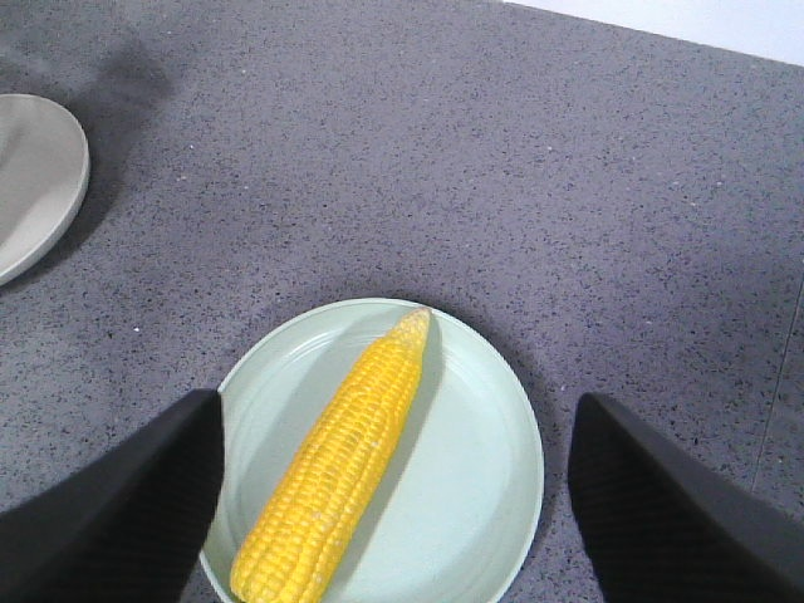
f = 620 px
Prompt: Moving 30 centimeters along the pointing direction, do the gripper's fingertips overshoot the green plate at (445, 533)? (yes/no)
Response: Yes.

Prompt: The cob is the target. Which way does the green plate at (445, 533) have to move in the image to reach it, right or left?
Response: left

